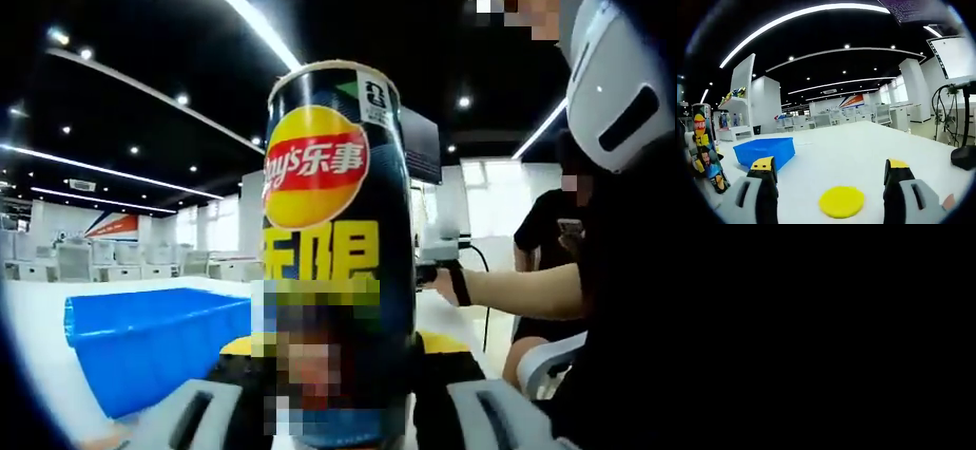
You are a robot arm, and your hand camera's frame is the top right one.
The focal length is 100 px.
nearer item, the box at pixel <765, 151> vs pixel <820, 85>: The box at pixel <765, 151>
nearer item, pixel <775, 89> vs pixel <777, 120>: Pixel <777, 120>
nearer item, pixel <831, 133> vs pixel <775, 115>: Pixel <831, 133>
